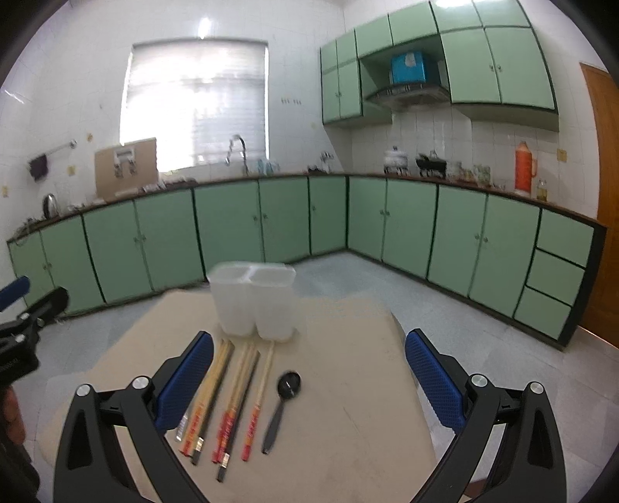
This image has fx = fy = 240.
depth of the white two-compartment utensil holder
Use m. 0.39 m
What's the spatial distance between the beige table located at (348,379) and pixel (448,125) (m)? 2.21 m
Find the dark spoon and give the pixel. (281,406)
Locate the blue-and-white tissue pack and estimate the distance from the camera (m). I'd need a view that shows the blue-and-white tissue pack, and this one doesn't.
